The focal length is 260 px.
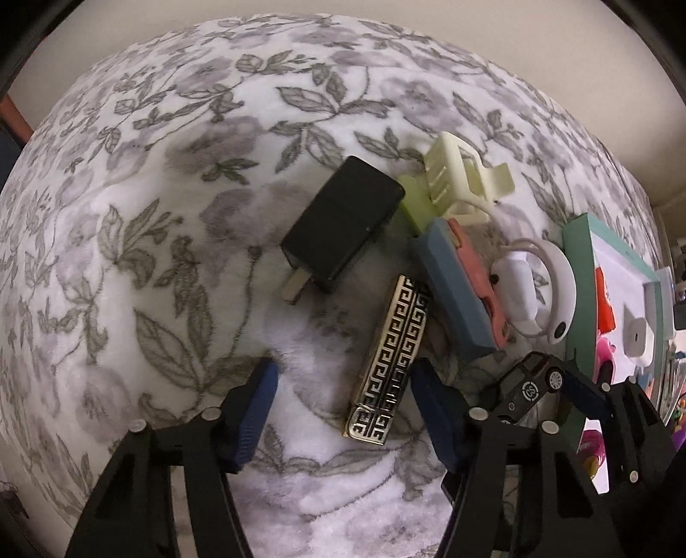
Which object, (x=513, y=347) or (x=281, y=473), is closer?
(x=281, y=473)

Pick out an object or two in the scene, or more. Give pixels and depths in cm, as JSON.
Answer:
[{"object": "black charger", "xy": [343, 223], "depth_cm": 9.8}, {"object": "gold-and-black patterned case", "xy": [392, 361], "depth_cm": 11.3}, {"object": "floral blanket", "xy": [172, 258], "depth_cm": 12.6}]

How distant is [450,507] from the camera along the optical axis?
0.11 meters

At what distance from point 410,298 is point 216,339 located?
0.10 metres

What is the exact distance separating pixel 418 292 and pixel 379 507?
121 mm

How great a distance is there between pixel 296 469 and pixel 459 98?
0.30m

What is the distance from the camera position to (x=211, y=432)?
0.211 feet

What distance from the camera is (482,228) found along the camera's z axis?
0.480ft

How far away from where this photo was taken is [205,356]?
0.389 feet

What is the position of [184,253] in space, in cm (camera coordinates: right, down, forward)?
(-8.8, -2.3, 12.7)

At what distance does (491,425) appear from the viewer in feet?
0.22

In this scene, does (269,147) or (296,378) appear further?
(269,147)

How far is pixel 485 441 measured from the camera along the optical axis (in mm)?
61

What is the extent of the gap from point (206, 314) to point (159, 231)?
0.206 feet

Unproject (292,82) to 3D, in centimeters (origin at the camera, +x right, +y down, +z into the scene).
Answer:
(-4.0, -17.1, 15.8)

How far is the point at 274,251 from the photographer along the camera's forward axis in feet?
0.43

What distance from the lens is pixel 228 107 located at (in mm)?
149

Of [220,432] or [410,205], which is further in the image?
[410,205]
